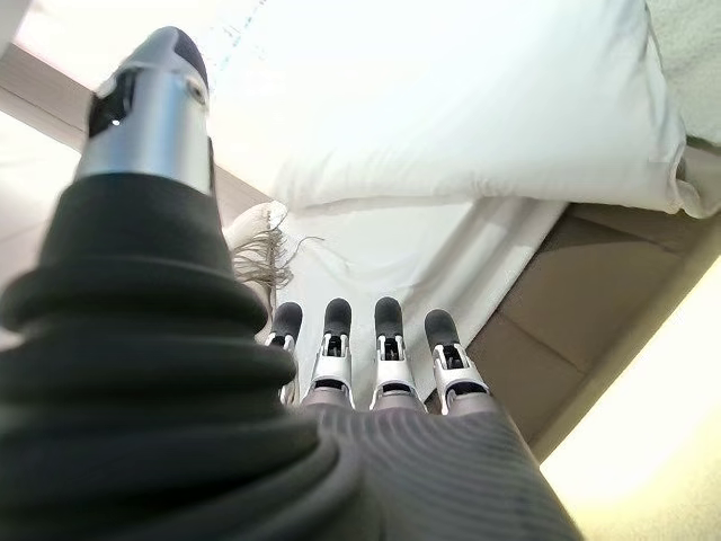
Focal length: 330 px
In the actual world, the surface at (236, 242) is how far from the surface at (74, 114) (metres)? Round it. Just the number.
1.85
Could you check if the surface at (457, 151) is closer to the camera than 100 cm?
yes
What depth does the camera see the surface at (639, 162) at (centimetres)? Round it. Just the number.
39
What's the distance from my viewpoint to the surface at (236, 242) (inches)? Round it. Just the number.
58
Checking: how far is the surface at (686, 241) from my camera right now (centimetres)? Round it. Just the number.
43
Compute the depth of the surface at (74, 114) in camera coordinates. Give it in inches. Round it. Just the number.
91
